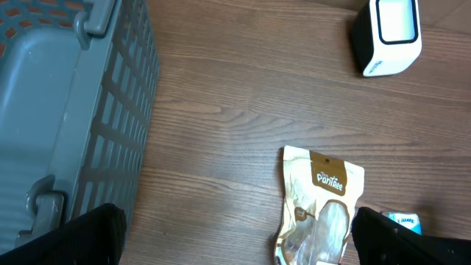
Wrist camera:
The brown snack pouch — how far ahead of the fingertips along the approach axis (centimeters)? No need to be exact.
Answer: Roughly 23 cm.
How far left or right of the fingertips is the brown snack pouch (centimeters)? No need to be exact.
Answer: It comes to 14 cm to the right.
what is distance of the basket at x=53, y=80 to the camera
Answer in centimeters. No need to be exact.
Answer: Its depth is about 38 cm.
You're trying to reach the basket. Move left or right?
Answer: Left for the basket.
